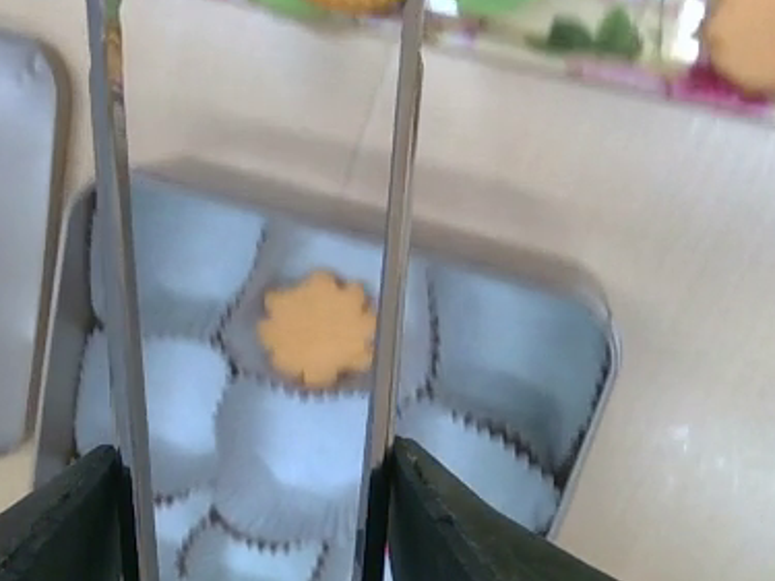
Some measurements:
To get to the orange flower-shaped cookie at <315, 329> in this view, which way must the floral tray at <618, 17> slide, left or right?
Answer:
left
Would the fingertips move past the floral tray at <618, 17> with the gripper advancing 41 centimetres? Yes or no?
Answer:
yes
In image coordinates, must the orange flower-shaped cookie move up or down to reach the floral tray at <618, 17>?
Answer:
up
